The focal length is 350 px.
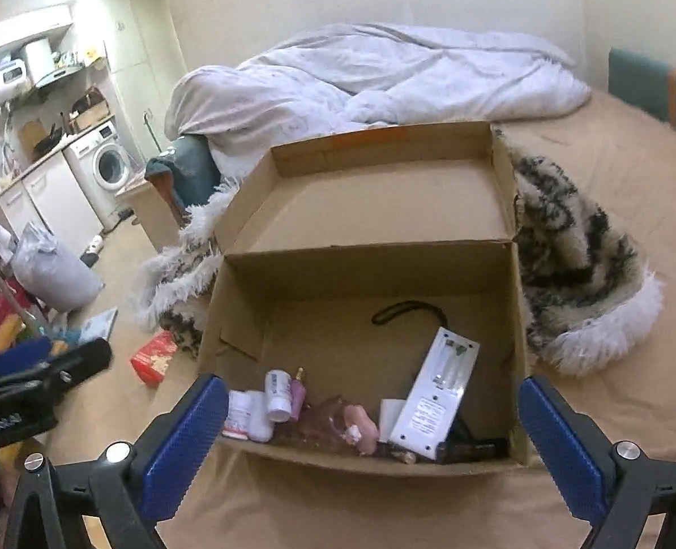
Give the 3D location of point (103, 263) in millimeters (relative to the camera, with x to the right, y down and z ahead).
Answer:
(-1642, -80, 2030)

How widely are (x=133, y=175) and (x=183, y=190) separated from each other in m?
2.72

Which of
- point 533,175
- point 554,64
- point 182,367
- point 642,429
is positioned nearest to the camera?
point 642,429

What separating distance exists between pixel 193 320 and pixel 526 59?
1480 millimetres

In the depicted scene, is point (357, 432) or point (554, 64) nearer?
point (357, 432)

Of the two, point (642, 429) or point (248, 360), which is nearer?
point (642, 429)

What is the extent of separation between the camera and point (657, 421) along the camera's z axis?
0.705 feet

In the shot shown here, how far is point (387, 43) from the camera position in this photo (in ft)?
4.05

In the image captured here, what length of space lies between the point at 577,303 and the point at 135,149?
3413 millimetres

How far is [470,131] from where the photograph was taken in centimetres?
37.0

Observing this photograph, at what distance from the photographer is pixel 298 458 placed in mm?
241

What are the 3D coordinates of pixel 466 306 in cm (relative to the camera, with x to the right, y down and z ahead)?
(13.6, 3.4, 35.0)

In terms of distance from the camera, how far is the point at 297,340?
0.40 m

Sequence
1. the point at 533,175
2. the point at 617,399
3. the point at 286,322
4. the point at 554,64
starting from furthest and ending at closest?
the point at 554,64, the point at 286,322, the point at 533,175, the point at 617,399

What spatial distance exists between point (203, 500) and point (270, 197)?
36.7cm

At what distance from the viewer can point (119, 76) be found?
233.6 cm

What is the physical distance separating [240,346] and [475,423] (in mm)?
254

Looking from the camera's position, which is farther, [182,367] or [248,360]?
[182,367]

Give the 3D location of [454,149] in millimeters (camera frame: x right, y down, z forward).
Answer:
(140, -154, 388)

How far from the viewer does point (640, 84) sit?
31.48 inches

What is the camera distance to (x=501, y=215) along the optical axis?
11.27 inches

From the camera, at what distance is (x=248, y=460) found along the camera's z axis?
0.32 metres

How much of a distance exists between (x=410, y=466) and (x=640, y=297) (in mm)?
291
